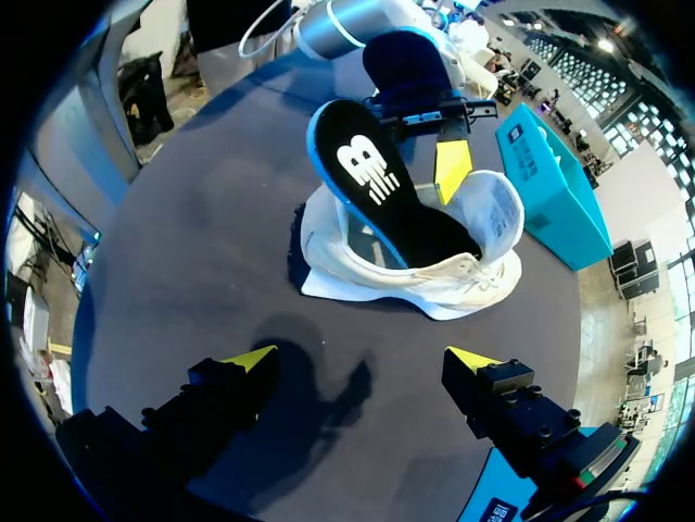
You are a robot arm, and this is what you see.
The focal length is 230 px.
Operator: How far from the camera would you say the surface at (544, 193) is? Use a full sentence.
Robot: From the lens, the surface at (544, 193) is about 302 mm away.
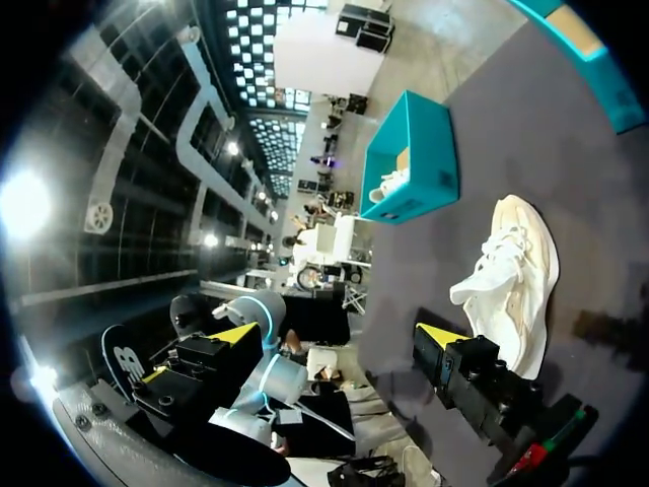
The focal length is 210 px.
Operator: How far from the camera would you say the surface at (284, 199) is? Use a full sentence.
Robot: From the lens, the surface at (284, 199) is about 7339 mm away.
